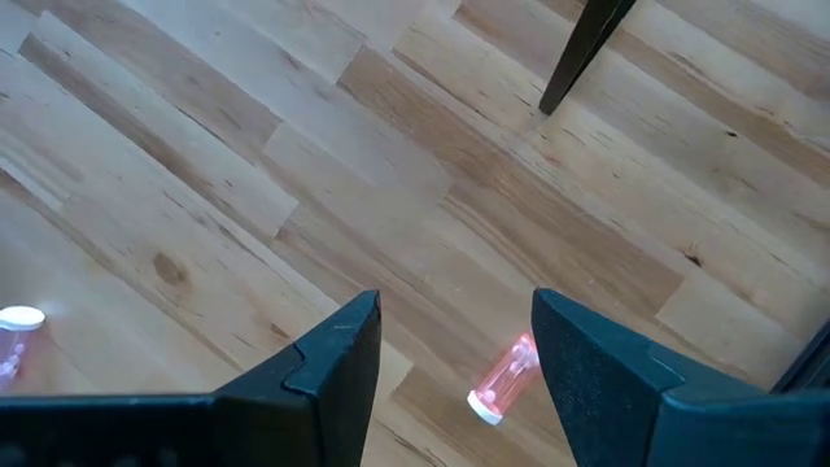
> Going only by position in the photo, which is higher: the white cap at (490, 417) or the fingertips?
the fingertips
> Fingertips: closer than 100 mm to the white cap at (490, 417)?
no
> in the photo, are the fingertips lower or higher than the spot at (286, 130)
lower
